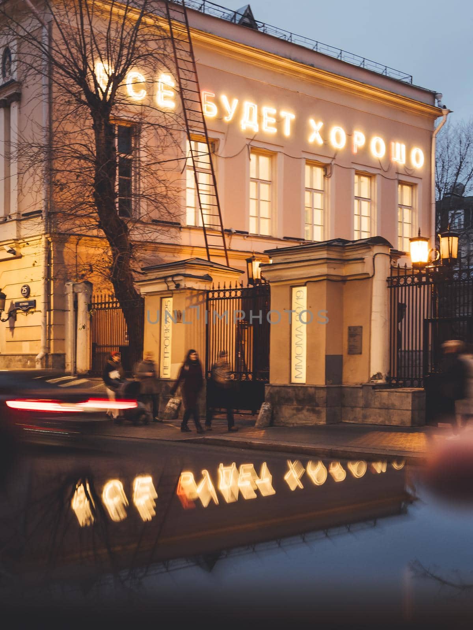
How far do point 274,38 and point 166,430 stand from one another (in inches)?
690

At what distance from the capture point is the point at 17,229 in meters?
23.2

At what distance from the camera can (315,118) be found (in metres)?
28.3

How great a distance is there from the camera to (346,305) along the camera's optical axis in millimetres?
15352

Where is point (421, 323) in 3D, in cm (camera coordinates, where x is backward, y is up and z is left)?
(-1518, -16, -372)

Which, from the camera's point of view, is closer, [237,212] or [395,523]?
[395,523]

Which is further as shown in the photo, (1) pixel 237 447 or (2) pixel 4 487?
(1) pixel 237 447

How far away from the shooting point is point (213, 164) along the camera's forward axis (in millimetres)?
25359

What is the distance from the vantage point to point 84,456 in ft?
34.3

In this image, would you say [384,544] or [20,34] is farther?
[20,34]

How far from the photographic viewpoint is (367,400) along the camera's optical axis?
1468 cm

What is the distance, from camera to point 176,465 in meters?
10.1

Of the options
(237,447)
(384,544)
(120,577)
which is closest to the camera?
(120,577)

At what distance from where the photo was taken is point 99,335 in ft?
68.6

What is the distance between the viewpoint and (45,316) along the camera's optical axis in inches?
868

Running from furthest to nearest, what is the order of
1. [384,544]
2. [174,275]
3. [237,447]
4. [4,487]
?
1. [174,275]
2. [237,447]
3. [4,487]
4. [384,544]

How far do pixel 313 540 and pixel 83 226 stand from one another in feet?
50.7

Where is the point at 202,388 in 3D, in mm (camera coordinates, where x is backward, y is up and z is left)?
(-16938, -1659, 765)

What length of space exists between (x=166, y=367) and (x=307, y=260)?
15.7ft

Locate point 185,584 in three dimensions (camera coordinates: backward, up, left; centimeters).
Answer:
(-475, -170, 32)

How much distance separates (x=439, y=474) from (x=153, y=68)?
1395 centimetres

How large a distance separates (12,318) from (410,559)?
2039 cm

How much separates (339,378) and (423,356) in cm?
172
